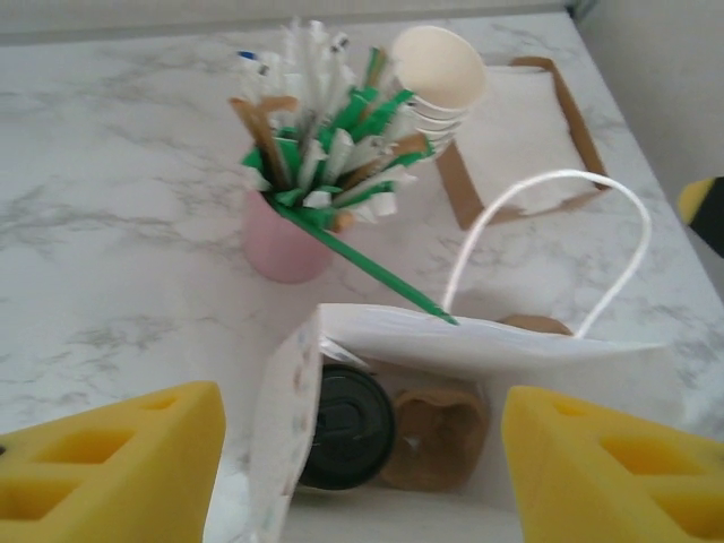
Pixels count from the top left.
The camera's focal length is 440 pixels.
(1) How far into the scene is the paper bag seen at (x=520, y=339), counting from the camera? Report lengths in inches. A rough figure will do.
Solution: 10 in
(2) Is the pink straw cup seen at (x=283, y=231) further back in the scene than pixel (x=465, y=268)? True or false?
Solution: false
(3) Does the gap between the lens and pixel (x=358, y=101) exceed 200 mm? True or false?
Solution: true
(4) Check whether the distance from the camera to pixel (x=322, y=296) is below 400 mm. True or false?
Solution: false
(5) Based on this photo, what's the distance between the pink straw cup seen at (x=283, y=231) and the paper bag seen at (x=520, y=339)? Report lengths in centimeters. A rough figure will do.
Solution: 19 cm
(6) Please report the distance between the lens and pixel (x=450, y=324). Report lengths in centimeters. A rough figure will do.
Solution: 22 cm
